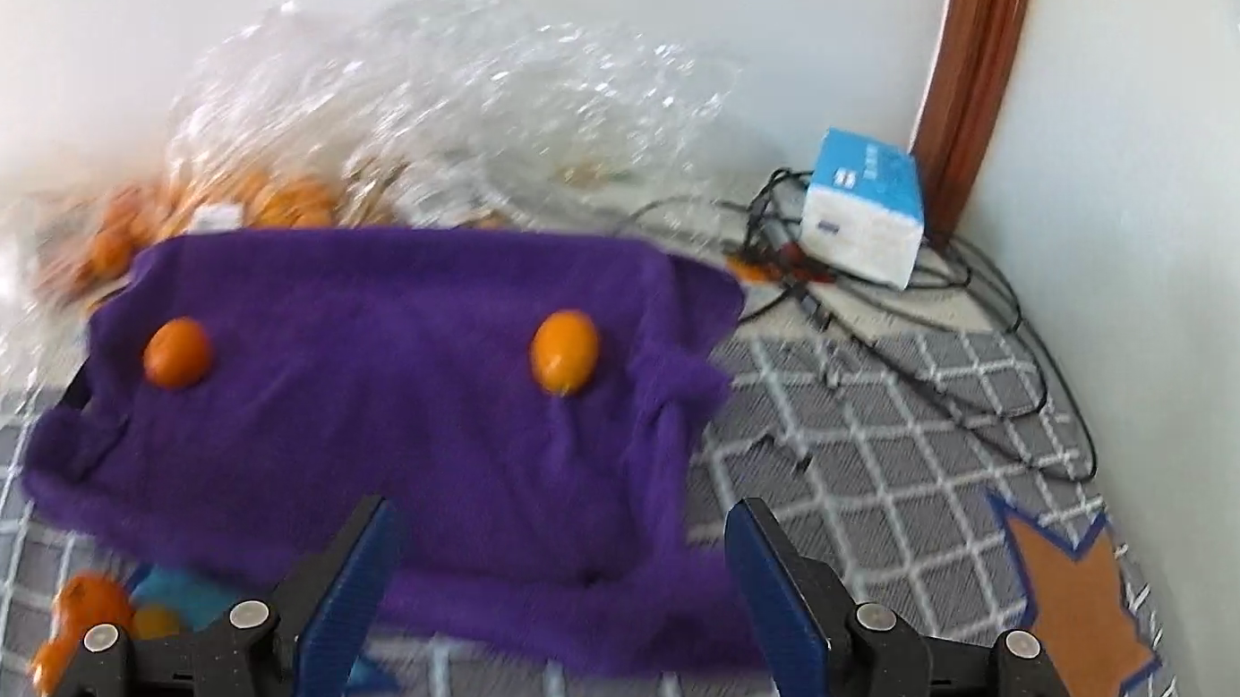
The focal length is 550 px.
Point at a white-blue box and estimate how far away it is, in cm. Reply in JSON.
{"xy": [862, 222], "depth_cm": 32.7}
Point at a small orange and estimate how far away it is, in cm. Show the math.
Location: (563, 347)
Edges: (564, 310), (564, 395)
Size in the image = 395 - 310 = 85 px
Physical size ≈ 4.1 cm
Distance from the camera = focal length * physical size / size in the image = 550 * 4.1 / 85 = 26.5 cm
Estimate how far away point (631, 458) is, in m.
0.236
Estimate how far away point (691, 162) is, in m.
0.370
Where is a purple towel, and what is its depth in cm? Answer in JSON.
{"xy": [370, 368], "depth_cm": 27.9}
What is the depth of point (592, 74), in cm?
31.6
